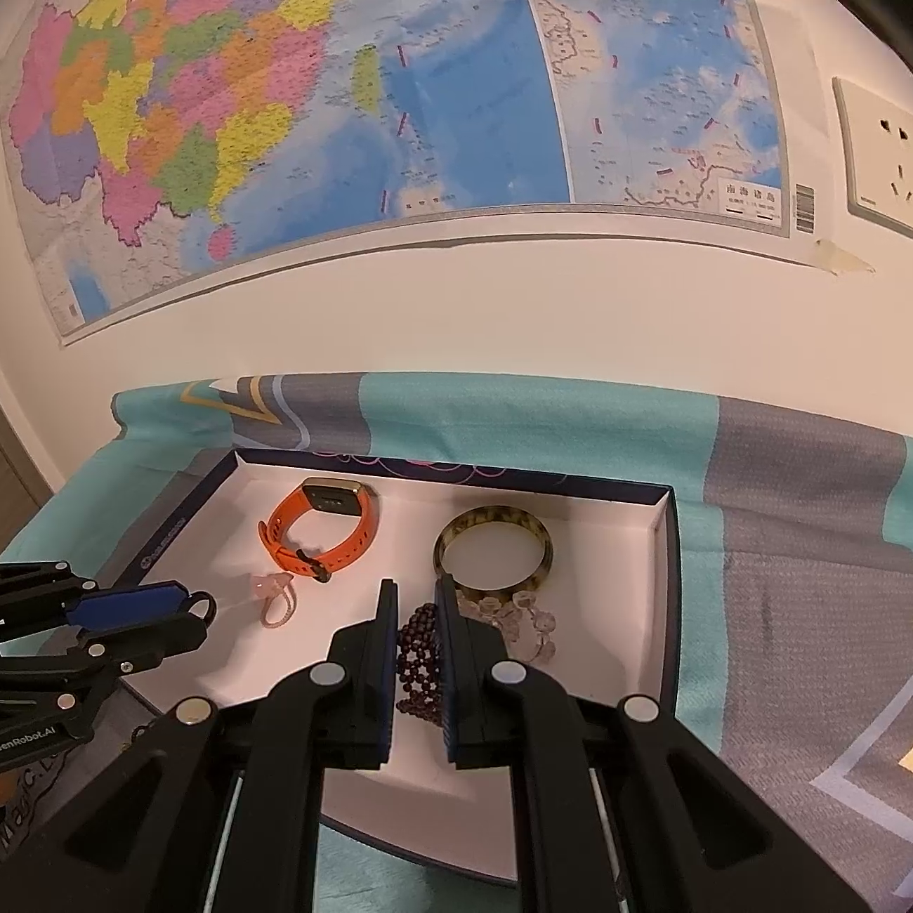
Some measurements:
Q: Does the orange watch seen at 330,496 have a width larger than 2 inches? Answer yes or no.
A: yes
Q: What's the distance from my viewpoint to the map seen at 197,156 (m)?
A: 0.243
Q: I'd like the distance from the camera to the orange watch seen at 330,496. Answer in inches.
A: 10.2
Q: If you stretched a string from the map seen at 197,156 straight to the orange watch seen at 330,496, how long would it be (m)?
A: 0.304
